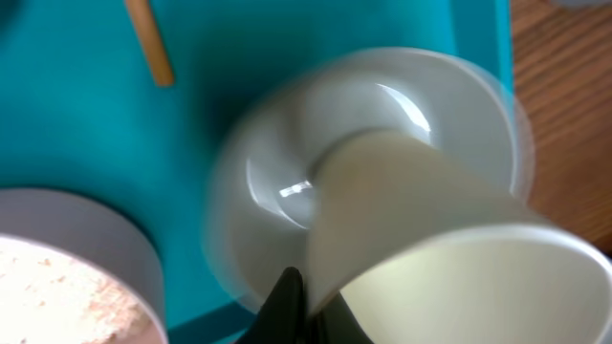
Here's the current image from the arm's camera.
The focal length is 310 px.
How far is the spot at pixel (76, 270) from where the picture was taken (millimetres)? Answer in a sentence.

The spot at pixel (76, 270) sits 154 mm from the camera.

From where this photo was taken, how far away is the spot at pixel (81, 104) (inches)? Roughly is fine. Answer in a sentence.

From the lens, the spot at pixel (81, 104) is about 5 in away.

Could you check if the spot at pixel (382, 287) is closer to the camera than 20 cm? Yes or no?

Yes

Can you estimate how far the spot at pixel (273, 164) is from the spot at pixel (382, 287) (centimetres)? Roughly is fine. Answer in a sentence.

Going straight from the spot at pixel (382, 287) to the spot at pixel (273, 164) covers 7 cm.

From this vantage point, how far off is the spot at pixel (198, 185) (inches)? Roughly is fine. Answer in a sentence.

The spot at pixel (198, 185) sits 6 in from the camera.

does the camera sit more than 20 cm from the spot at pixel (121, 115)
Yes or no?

No

